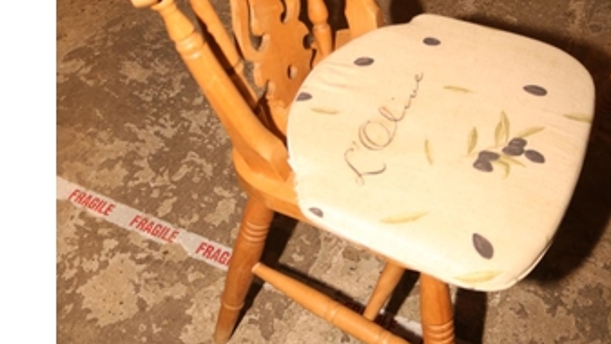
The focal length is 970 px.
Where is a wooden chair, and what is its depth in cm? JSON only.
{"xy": [347, 78], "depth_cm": 126.1}
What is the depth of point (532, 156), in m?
1.165
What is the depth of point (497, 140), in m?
1.180
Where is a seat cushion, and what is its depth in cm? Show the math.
Location: (443, 145)
Opposite edges: (290, 138), (584, 152)
Size in the image = √((584 − 290)² + (152 − 138)²) = 294 px
Actual size ≈ 35.5 cm
Depth = focal length × actual size ÷ size in the image = 970 × 35.5 ÷ 294 = 117.1 cm
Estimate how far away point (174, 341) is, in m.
1.514
